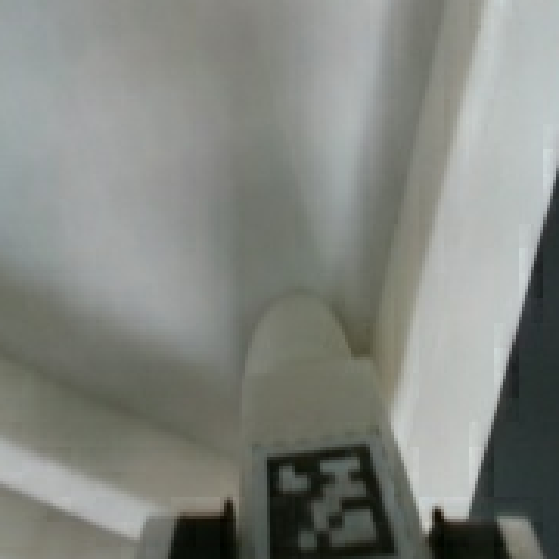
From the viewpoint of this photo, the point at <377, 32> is 0.136 metres away.
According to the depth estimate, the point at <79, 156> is 0.134 metres from the camera.
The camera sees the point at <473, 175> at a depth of 0.116 metres.
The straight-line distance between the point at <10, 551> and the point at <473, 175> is 0.121 metres.
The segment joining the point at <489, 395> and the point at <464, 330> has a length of 0.012 metres.
